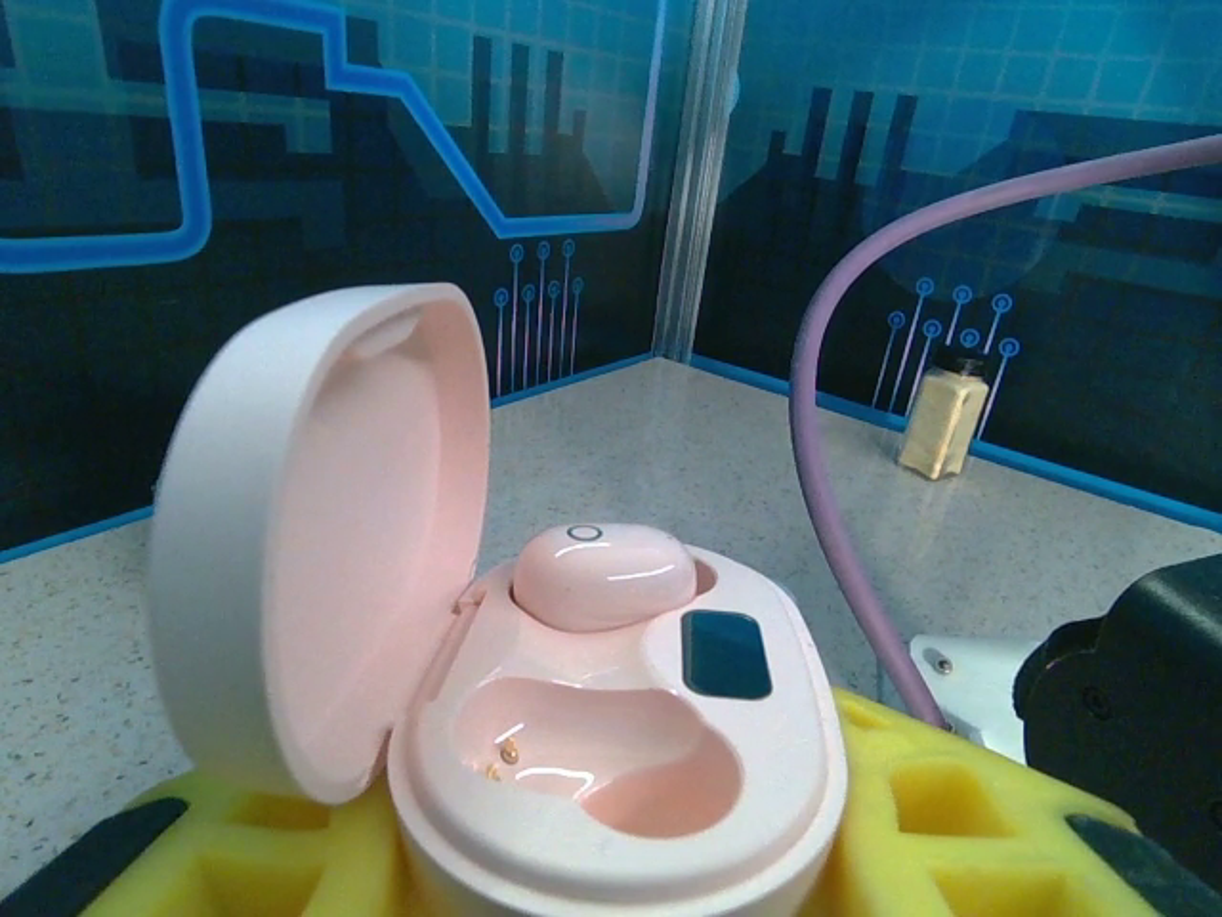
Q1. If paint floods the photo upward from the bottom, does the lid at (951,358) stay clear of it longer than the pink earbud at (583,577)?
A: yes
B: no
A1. A: yes

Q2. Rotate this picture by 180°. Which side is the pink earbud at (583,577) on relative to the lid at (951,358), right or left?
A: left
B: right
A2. B: right

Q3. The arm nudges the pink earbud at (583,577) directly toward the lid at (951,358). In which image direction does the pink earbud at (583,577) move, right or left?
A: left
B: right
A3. B: right

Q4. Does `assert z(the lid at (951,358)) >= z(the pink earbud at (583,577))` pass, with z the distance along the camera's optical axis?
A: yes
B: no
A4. A: yes

